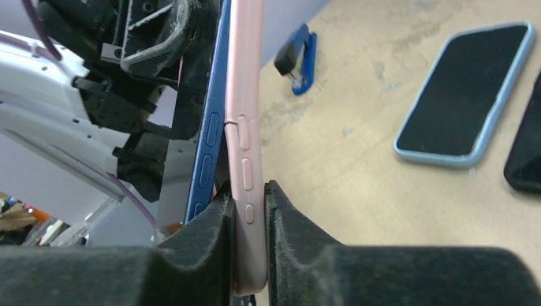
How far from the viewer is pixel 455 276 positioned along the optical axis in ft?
0.110

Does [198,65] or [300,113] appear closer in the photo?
[198,65]

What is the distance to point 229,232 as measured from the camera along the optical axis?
9.8cm

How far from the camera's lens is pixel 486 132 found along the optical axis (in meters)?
0.272

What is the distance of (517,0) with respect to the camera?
0.343m

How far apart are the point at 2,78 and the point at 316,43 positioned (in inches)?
17.54

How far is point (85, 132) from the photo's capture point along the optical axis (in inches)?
16.05

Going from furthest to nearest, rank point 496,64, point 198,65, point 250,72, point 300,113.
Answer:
point 300,113 → point 496,64 → point 198,65 → point 250,72

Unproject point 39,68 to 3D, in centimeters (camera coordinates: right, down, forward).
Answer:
(-22.8, -8.4, 32.4)

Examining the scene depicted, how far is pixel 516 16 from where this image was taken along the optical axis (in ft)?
1.091

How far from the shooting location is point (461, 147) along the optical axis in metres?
0.278

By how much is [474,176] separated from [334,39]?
34.8 centimetres

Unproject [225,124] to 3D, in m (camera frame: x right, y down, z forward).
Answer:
(-0.015, -0.010, 0.118)

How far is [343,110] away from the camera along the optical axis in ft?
1.412

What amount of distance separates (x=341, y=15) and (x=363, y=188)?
1.204 feet

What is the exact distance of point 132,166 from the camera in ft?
1.355

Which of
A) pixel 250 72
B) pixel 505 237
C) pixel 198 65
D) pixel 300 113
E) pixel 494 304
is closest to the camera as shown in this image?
pixel 494 304

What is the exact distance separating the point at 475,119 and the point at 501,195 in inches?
2.62

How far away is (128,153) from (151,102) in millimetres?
99

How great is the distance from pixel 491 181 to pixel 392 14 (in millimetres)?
307

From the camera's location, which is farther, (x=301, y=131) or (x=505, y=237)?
(x=301, y=131)

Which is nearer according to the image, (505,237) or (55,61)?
(505,237)

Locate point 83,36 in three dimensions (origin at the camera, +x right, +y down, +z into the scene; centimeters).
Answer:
(-15.5, -9.6, 27.5)
